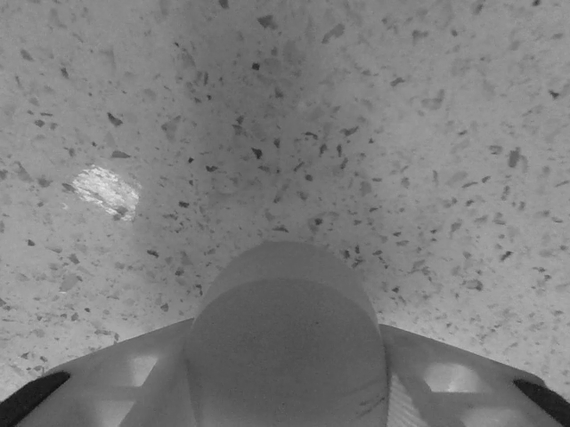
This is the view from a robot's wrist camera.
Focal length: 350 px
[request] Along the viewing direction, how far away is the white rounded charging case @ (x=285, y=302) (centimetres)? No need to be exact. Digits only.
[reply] 7
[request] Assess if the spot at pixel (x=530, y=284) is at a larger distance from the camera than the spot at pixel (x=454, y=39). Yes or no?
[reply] Yes.
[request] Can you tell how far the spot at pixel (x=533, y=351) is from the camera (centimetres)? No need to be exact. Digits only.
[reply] 12
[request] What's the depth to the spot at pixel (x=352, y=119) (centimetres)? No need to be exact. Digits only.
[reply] 8
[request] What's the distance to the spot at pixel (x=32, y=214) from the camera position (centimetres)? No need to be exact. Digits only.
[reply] 8
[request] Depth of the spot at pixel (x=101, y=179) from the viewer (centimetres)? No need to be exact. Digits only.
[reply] 8
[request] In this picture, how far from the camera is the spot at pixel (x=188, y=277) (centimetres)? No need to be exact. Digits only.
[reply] 9
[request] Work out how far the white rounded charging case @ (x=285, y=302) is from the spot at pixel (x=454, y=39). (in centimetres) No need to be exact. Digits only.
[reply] 7
